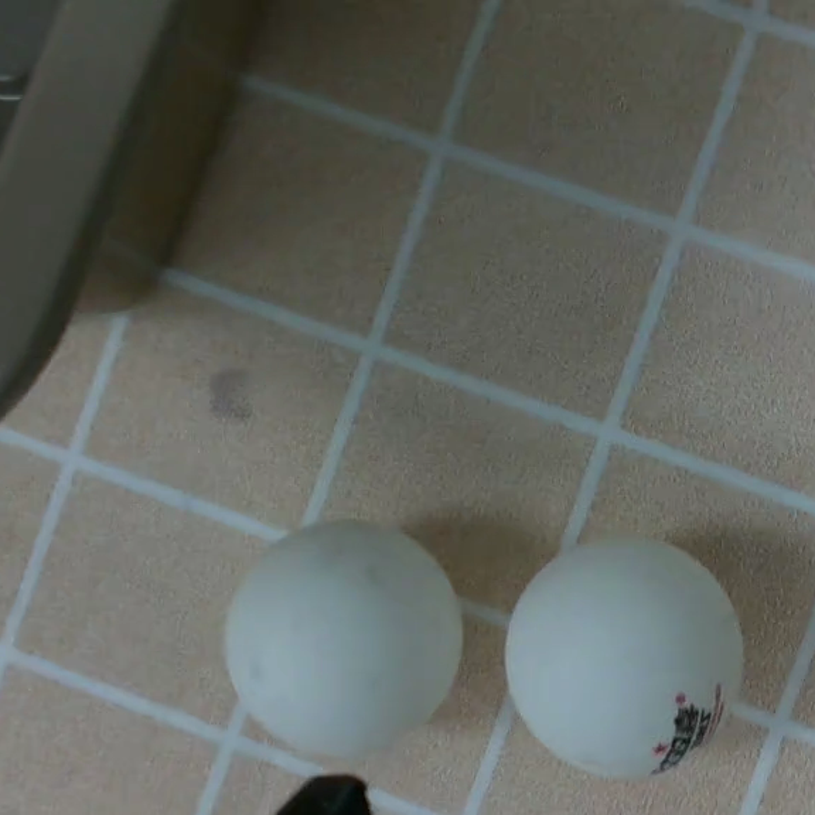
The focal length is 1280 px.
- camera depth of the table tennis ball at <621, 641>: 19.8 cm
- estimated width of the table tennis ball at <621, 641>: 3.8 cm
